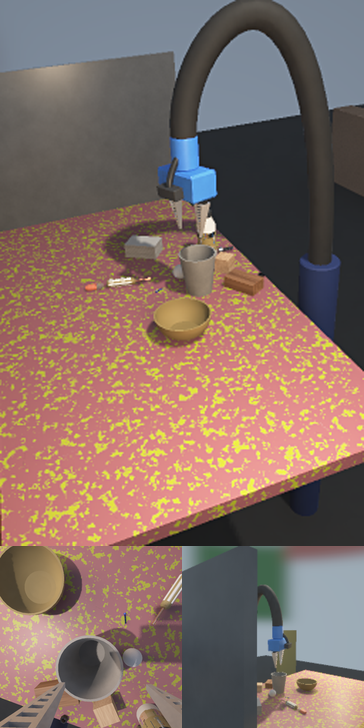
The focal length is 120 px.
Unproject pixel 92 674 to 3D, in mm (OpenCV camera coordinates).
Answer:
(3, 62, 196)

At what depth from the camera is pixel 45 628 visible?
0.754 feet

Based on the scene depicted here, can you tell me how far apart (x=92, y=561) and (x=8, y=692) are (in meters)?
0.31

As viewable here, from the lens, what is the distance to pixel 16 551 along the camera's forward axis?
0.617ft

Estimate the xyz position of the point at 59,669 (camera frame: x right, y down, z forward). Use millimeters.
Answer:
(-38, 40, 143)

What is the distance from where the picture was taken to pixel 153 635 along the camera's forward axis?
0.22 metres

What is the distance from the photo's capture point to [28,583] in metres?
0.22

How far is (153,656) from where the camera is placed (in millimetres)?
225

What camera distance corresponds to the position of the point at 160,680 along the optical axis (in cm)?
22.8

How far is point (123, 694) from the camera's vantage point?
0.766ft

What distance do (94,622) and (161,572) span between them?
0.498ft

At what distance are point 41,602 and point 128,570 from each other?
6.65 inches

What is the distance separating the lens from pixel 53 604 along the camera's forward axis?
182 millimetres

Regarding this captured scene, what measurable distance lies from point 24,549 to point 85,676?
0.733 feet

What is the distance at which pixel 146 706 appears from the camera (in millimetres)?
226

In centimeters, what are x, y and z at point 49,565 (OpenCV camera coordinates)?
(-7.2, -12.5, 20.7)
